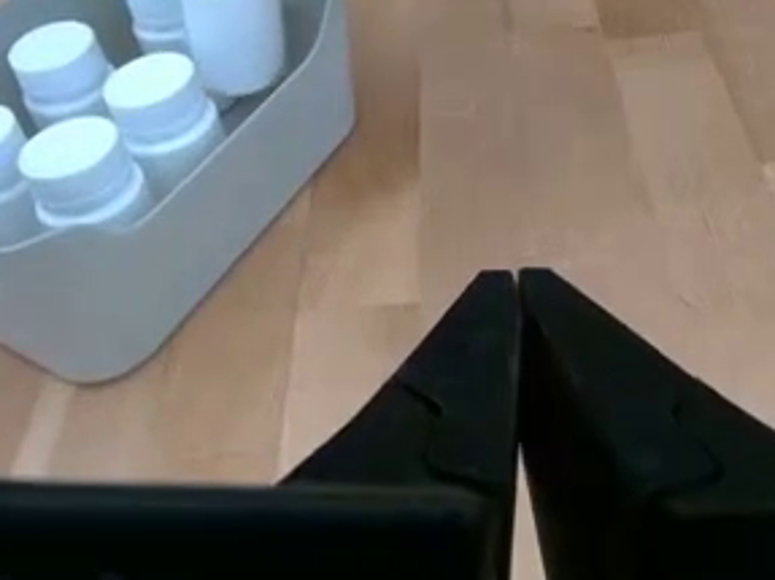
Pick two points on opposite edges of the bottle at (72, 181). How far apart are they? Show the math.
Actual span ~ 3.4 cm
Opposite edges: (34, 195), (131, 161)
Apparent span = sqrt((131 - 34)**2 + (195 - 161)**2) = 103 px
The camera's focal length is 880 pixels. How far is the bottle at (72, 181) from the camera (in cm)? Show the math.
Distance = focal length * actual span / apparent span = 880 * 3.4 / 103 = 29.0 cm
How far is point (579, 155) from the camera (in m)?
0.37
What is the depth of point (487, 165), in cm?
37.7
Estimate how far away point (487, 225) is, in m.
0.35
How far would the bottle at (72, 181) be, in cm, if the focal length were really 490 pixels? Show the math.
Distance = focal length * actual span / apparent span = 490 * 3.4 / 103 = 16.2 cm
